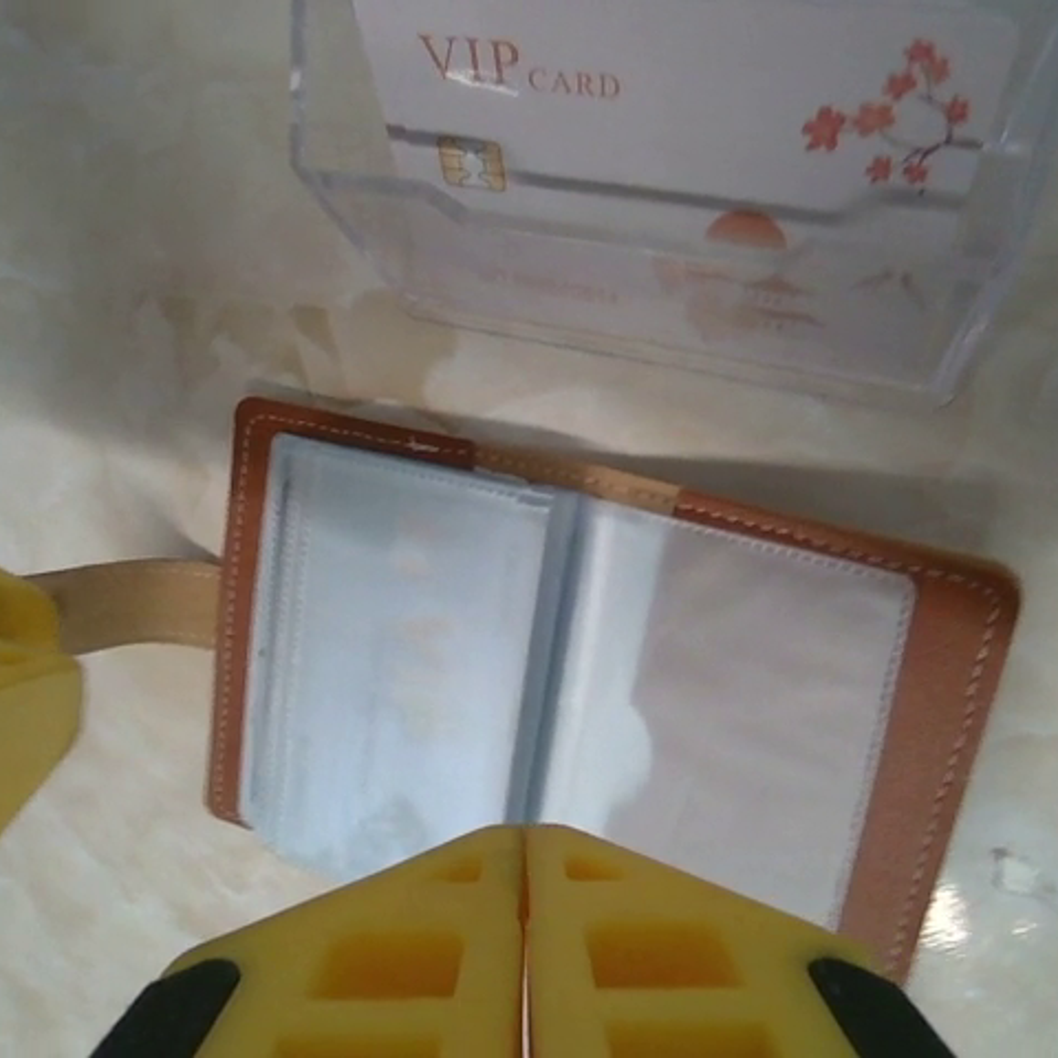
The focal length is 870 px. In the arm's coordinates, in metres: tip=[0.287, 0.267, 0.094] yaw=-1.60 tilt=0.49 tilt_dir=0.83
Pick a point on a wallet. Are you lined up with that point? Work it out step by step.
Wallet: pixel (470, 638)
Where the gripper would land: (669, 682)
Error right in the picture ≈ -0.039 m
Error up in the picture ≈ 0.005 m
Picture right, in the arm's axes = (cos(yaw), sin(yaw)) = (cos(-1.60), sin(-1.60)) = (-0.029, -1.000)
Picture up, in the arm's axes = (-sin(yaw), cos(yaw)) = (1.000, -0.029)
Move = error right * picture right + error up * picture up = -0.039 * (-0.029, -1.000) + 0.005 * (1.000, -0.029) = (0.006, 0.039) m
Goal = tip + move = (0.287, 0.267) + (0.006, 0.039) = (0.293, 0.306) m
Length of the move = sqrt(0.006^2 + 0.039^2) = 0.039 m
Lined up (within 0.02 m)? 0.039 >= 0.02, so no
